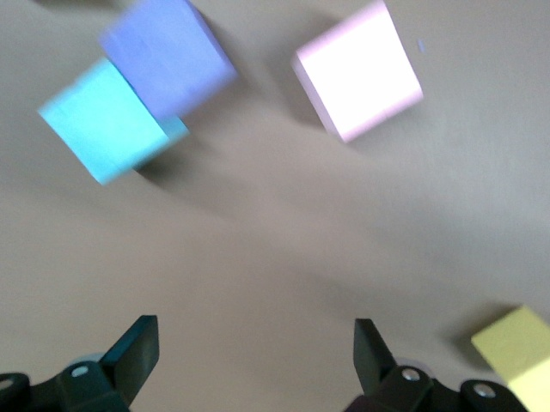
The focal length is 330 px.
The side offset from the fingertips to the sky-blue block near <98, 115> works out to 10.9 cm to the left.
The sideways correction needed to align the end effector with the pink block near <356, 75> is 5.9 cm to the right.
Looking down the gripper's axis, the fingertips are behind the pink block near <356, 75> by 5.7 cm.
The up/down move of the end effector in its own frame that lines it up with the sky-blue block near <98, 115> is 12.0 cm up.
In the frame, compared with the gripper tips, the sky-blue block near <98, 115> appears higher.
